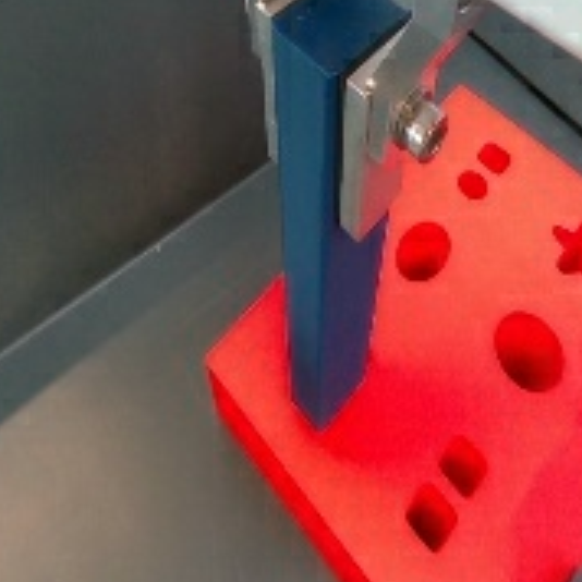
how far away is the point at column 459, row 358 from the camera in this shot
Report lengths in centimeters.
The camera is 26.0 cm from the point at column 459, row 358.
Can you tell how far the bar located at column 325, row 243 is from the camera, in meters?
0.152 m.
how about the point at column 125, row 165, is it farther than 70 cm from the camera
no
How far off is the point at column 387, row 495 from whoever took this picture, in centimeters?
It's about 23.1 cm away.
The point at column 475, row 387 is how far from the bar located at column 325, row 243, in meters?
About 0.139 m, straight-line.
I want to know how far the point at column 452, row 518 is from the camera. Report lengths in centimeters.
It's roughly 23.1 cm from the lens.
